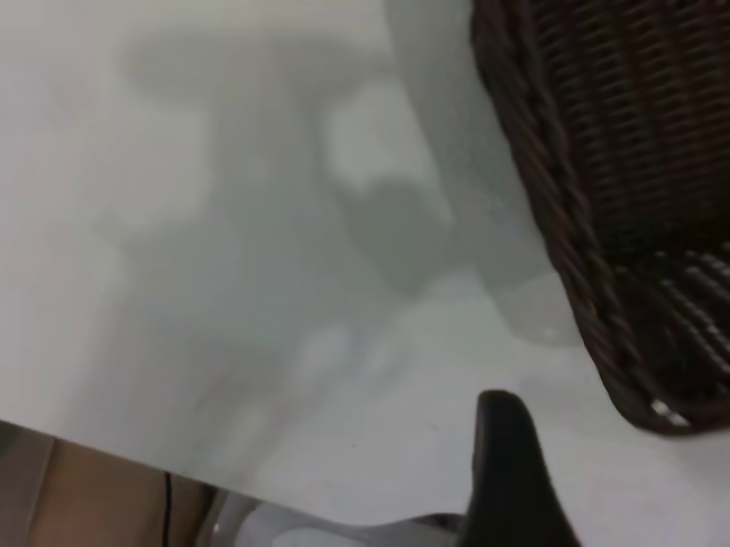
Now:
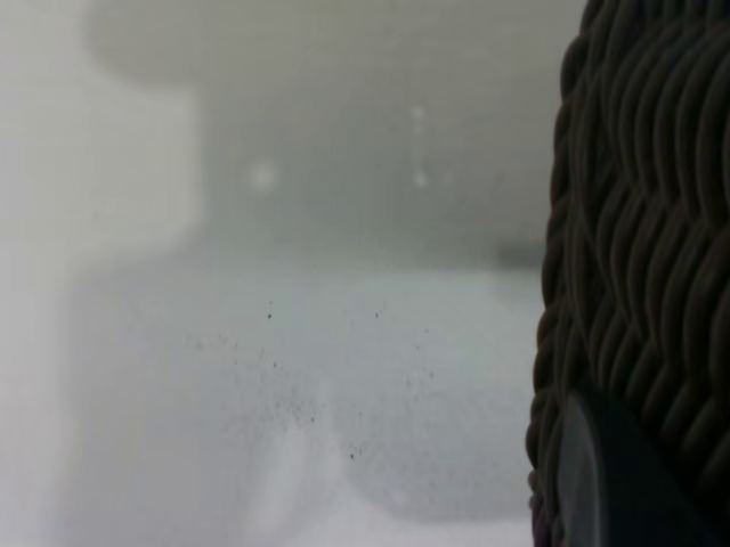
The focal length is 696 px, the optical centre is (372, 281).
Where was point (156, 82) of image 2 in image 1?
out of view
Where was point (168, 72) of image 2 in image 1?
out of view
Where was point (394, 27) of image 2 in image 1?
out of view
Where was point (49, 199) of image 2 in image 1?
out of view
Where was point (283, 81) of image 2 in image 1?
out of view
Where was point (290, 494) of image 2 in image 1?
[442, 232]
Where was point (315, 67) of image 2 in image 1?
out of view
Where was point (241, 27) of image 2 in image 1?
out of view
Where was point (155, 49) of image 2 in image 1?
out of view
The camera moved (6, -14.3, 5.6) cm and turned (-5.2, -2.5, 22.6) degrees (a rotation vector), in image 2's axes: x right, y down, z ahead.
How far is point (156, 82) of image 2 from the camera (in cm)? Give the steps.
Same point in image 1: out of view, so can't triangulate
Estimated depth ≈ 22.0 cm
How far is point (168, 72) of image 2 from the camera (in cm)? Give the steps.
Same point in image 1: out of view, so can't triangulate
Estimated depth ≈ 22.0 cm
